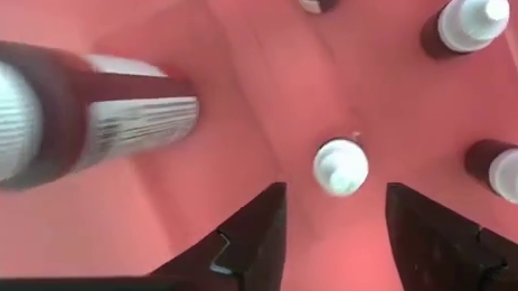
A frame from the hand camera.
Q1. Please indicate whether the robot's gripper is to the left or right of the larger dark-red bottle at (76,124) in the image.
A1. Right

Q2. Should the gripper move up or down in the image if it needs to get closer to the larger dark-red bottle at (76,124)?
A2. Up

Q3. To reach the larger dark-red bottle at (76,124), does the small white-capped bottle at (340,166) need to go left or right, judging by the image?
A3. Left

